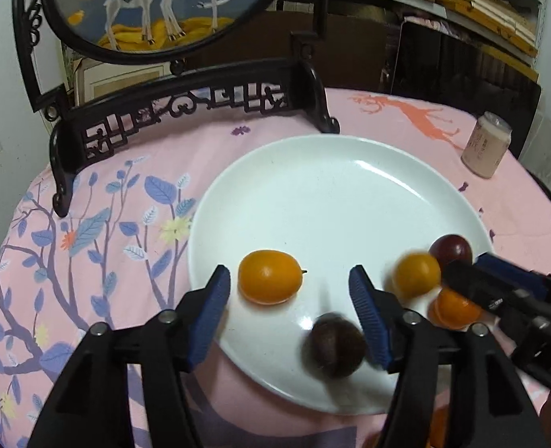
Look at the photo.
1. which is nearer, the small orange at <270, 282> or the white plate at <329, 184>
The small orange.
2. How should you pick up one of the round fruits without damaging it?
I should close my fingers around it gently, using just enough force to stop it rolling or slipping without squashing it.
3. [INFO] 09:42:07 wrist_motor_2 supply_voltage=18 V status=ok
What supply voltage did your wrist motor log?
18 V
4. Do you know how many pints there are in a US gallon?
8 pints
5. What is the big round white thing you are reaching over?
It's a plate.
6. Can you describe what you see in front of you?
My black gripper is over a round white plate holding several small orange and dark fruits, on a pink cloth patterned with leaves, with a black carved stand behind it.
